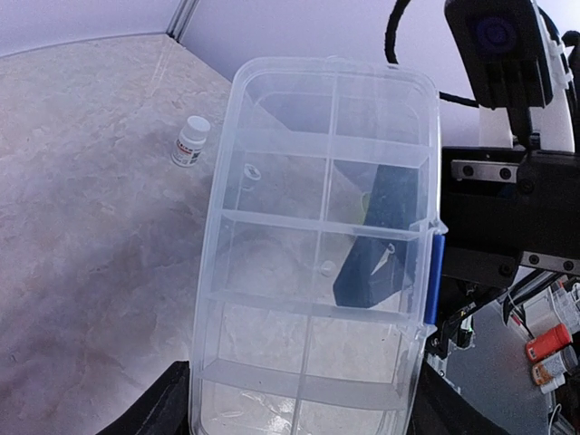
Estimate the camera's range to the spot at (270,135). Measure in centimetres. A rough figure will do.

9

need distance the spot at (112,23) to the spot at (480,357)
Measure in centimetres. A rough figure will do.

93

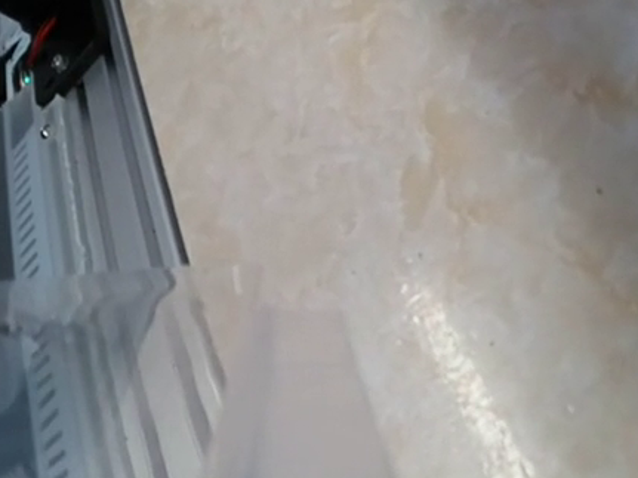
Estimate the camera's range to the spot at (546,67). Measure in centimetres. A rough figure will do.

25

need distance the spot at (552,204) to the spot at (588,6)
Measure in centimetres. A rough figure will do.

7

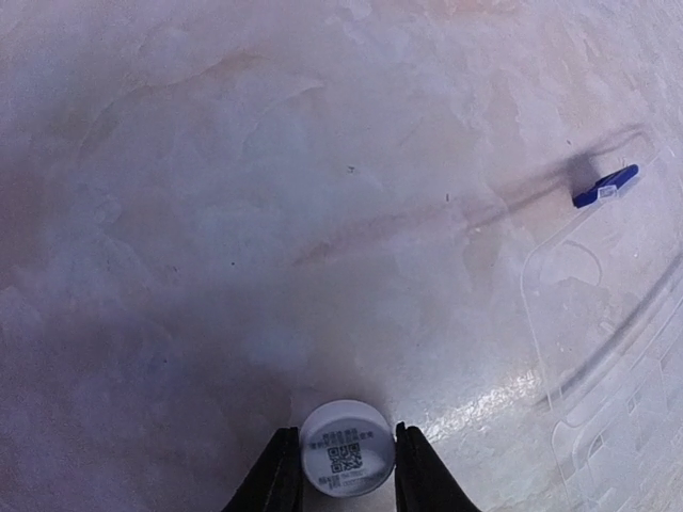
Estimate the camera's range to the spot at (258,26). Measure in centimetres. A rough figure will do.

10

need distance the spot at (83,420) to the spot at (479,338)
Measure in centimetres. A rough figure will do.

12

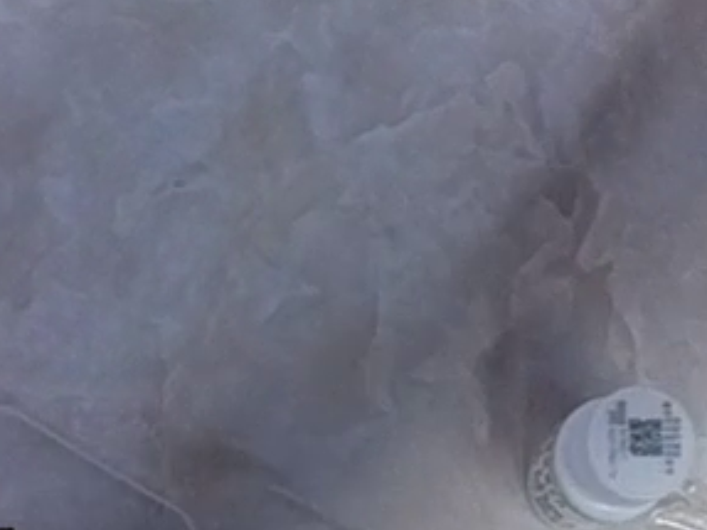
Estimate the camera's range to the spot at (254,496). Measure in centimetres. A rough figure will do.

22

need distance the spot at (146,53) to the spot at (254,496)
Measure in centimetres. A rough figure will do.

14

